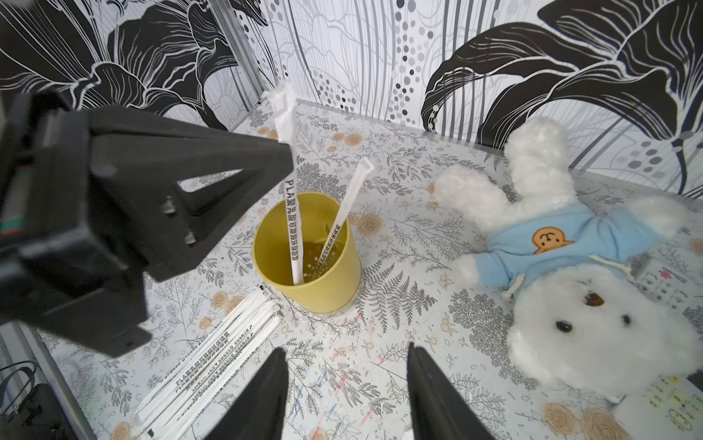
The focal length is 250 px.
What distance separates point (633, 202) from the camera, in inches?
10.3in
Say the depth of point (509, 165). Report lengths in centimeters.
37.1cm
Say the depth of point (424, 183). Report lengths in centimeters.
47.5cm
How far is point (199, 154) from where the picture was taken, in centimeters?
10.1cm
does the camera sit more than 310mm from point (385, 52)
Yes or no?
yes
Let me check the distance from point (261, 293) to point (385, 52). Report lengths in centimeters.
49.0cm
